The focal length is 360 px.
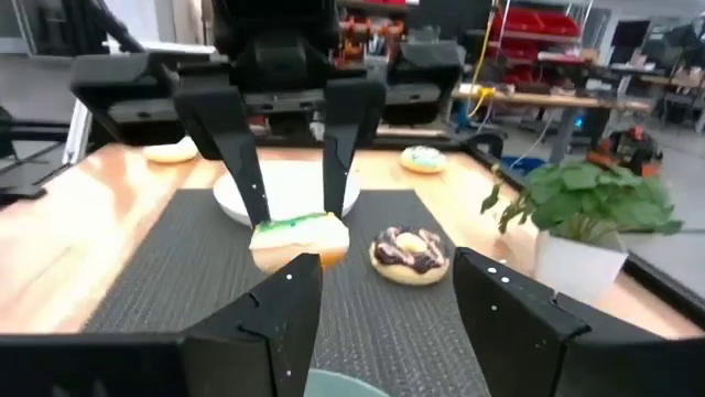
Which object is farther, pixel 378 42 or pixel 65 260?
pixel 378 42

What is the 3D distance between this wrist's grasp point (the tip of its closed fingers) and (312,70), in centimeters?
11.5

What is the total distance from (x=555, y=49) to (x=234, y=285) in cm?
428.5

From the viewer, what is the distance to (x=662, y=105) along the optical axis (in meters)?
3.75

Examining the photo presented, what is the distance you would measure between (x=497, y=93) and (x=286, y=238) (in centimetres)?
245.9

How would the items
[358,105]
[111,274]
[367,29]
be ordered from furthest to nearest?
[367,29] → [111,274] → [358,105]

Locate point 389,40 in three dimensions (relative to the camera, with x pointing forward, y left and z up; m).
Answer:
(2.392, -0.238, 1.073)

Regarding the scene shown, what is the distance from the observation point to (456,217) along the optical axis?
19.99 inches

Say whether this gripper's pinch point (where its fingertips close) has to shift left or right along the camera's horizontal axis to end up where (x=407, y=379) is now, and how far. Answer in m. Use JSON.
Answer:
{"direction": "right", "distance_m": 0.028}

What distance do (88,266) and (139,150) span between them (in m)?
0.35

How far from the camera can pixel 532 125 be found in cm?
409.0

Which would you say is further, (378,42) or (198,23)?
(198,23)

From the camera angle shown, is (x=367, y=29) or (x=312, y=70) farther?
(x=367, y=29)

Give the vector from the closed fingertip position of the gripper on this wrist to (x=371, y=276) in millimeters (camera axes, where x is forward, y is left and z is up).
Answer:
(259, -8, -58)

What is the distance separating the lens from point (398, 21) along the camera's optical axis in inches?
93.45

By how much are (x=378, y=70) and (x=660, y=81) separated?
4.85 metres

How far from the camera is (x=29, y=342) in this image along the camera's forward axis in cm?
3.5

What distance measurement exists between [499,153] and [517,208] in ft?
1.30

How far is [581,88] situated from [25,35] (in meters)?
5.19

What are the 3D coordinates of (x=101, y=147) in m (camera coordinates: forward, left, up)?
(0.639, 0.452, 0.097)

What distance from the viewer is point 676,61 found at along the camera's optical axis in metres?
3.61

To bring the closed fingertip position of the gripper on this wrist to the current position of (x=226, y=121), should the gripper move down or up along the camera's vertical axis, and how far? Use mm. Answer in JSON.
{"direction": "up", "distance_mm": 55}

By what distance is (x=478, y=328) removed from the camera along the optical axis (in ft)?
0.29

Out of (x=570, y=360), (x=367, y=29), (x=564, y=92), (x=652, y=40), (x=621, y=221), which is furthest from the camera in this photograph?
(x=652, y=40)

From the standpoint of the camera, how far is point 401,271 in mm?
346

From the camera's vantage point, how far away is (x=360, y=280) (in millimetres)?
361

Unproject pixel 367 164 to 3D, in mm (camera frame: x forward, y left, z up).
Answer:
(668, -25, 67)
